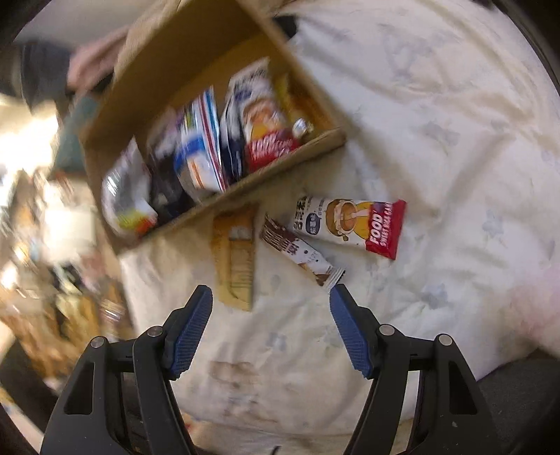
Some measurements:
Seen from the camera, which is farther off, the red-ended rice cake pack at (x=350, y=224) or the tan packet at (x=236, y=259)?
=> The tan packet, it's more distant.
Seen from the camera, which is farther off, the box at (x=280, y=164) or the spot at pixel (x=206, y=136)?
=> The spot at pixel (x=206, y=136), it's more distant.
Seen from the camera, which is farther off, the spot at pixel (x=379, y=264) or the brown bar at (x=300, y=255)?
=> The brown bar at (x=300, y=255), it's more distant.
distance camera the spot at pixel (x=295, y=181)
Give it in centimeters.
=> The camera is 19.7 cm from the spot at pixel (x=295, y=181).
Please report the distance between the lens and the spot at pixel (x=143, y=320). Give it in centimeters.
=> Close to 33.0 cm.
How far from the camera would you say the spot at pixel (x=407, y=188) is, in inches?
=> Somewhere near 5.3 in.
